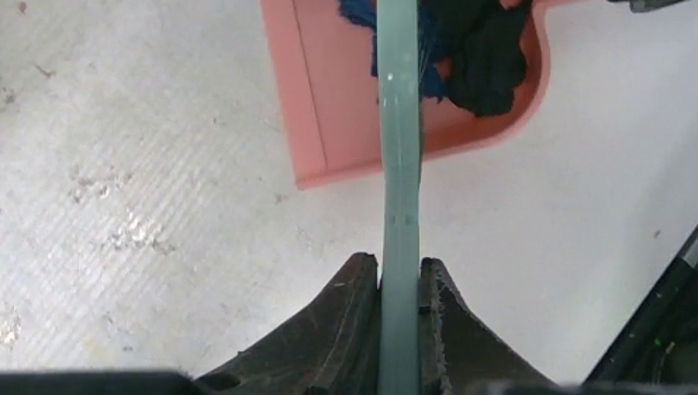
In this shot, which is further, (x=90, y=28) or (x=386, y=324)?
(x=90, y=28)

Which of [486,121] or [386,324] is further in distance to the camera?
[486,121]

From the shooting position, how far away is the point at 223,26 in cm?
29.7

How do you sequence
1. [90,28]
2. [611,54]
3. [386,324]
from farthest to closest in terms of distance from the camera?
[611,54] → [90,28] → [386,324]

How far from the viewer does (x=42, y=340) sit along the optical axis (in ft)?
0.98

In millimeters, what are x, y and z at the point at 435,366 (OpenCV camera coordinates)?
(12, 22, 79)

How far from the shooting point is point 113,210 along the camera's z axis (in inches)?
11.70

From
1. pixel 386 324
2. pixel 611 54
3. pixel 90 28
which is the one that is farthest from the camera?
pixel 611 54

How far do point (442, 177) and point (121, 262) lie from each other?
16.0cm

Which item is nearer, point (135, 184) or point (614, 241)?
point (135, 184)

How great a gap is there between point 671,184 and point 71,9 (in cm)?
32.0

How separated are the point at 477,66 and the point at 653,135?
0.13m

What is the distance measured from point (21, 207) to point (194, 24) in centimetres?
11.4

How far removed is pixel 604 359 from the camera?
33.3 centimetres

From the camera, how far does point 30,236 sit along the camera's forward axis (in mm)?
294

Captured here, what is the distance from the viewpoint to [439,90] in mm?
280

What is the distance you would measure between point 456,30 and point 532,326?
165mm

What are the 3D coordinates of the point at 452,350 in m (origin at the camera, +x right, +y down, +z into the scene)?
(0.015, 0.021, 0.084)

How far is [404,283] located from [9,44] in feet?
0.83

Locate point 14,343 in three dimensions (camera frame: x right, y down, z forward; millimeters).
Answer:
(-151, 67, 297)

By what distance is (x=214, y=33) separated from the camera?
29.7 centimetres

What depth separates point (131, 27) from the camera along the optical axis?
292mm

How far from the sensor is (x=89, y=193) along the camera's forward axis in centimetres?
29.6
